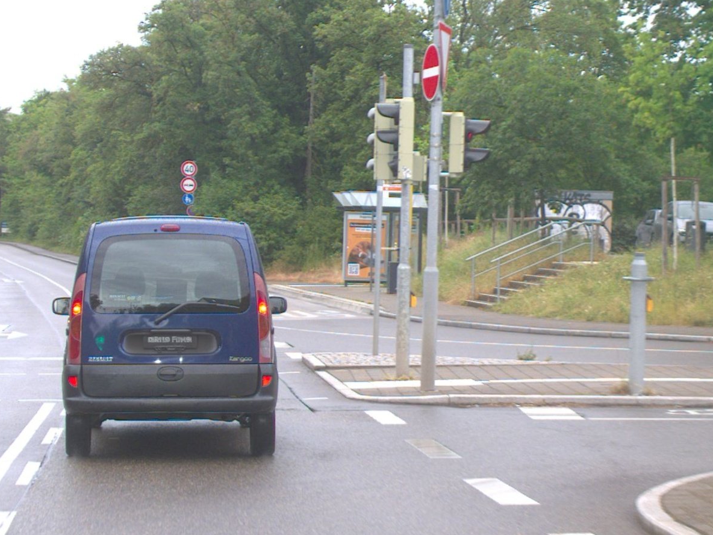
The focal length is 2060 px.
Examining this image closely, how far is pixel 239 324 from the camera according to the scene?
14.7 m

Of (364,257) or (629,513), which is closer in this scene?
(629,513)

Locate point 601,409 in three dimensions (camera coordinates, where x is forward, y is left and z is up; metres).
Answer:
(20.55, -2.44, -1.40)

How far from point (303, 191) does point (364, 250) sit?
15.3m

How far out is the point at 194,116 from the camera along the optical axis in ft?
261

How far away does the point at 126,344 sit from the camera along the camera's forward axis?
48.1 ft

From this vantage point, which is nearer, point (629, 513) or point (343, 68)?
point (629, 513)

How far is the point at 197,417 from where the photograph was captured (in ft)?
48.1

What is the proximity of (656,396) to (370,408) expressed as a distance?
10.0ft

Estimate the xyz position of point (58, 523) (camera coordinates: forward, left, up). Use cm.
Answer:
(1173, 170, -145)

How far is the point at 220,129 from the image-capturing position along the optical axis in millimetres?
79802

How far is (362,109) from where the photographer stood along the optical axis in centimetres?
7410

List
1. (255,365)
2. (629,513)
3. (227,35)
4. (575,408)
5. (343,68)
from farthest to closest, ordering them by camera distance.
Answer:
(227,35) > (343,68) > (575,408) > (255,365) > (629,513)

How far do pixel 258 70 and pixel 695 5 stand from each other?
26.2 m

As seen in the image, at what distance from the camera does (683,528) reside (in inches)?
429

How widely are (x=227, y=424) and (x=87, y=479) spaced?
4.53 feet

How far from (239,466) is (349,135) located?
2556 inches

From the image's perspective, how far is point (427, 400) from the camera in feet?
68.9

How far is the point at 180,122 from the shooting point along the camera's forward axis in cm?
7954

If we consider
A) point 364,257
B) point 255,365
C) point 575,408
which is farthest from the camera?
point 364,257

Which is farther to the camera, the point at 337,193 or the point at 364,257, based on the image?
the point at 337,193

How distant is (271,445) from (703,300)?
22588 mm

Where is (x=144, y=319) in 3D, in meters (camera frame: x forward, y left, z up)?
(14.67, 1.51, -0.36)
